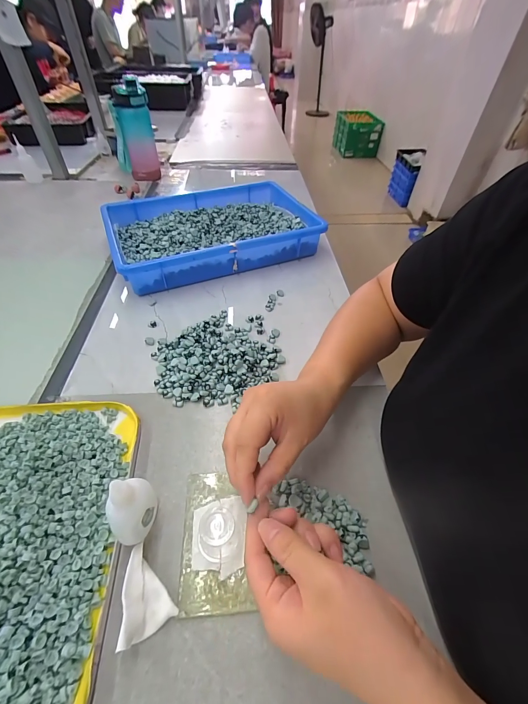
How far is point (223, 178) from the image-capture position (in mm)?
963

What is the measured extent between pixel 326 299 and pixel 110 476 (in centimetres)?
39.3

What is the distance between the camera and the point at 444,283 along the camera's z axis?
26.4cm

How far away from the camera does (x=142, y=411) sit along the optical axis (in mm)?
354

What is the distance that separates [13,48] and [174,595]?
103.5 centimetres

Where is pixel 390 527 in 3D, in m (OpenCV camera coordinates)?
(0.116, 0.161, 0.280)

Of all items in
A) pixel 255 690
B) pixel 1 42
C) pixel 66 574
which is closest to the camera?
pixel 255 690

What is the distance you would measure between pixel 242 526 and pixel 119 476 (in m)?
0.128

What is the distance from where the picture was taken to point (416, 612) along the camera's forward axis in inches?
9.34

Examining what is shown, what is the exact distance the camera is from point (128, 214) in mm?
603

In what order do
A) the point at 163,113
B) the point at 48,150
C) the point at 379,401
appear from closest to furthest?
the point at 379,401
the point at 48,150
the point at 163,113

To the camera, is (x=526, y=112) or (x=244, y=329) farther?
(x=526, y=112)

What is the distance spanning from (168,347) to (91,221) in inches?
17.68

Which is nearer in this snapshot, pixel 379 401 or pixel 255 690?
pixel 255 690

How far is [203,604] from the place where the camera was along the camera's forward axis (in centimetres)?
23.4

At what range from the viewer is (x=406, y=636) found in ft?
0.544

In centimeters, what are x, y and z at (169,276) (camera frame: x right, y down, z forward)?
(-15.3, -12.1, 49.3)

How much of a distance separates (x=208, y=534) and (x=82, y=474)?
0.468ft

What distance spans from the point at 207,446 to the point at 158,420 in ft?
0.218

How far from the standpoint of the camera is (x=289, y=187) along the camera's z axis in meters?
0.993

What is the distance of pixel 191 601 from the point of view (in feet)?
0.770

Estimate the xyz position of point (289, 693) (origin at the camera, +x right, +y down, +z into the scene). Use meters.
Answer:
(0.018, 0.233, 0.209)

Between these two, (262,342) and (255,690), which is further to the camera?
(262,342)
